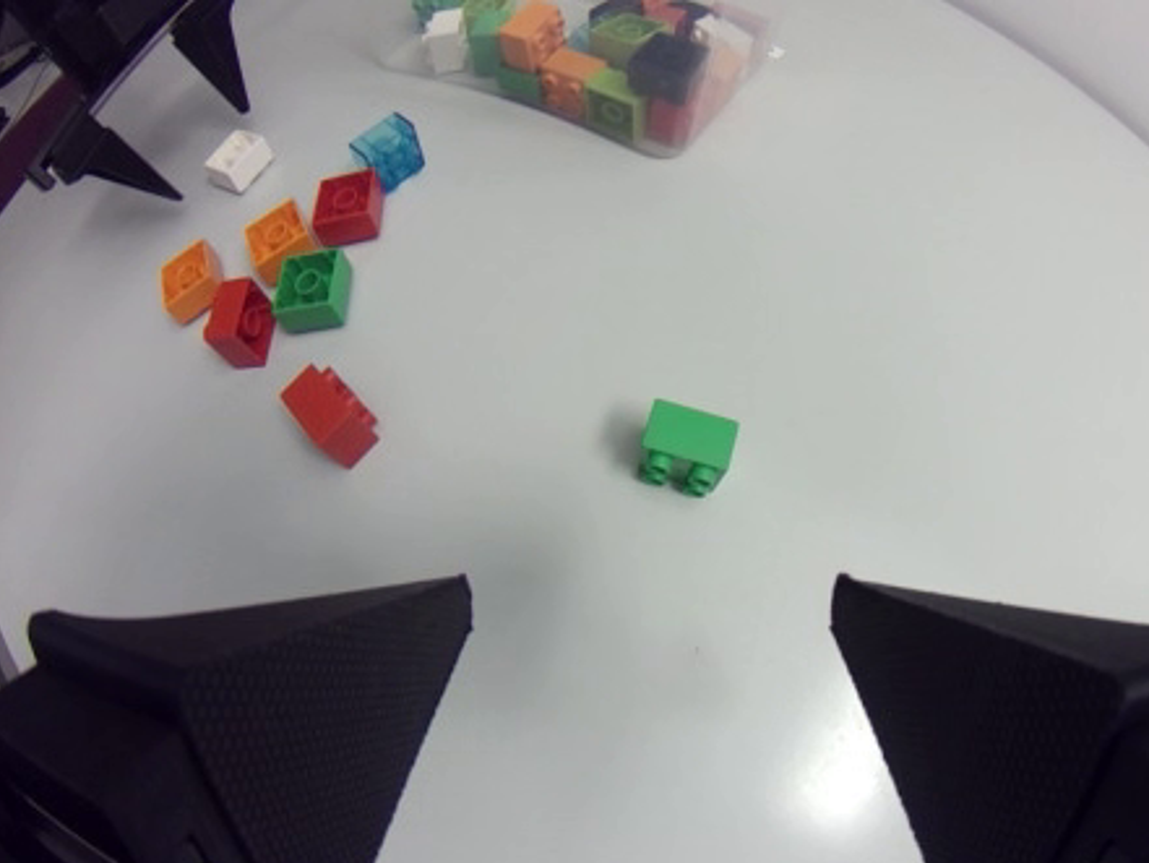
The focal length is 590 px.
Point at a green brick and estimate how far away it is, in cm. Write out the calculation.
Position in the image: (689, 444)
Endpoints: (643, 437), (730, 462)
Apparent size = √((730 − 643)² + (462 − 437)²) = 91 px
Actual size ≈ 3.2 cm
Depth = focal length × actual size ÷ apparent size = 590 × 3.2 ÷ 91 = 20.7 cm
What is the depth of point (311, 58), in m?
0.31
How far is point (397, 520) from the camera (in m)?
0.22
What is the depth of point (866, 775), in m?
0.20
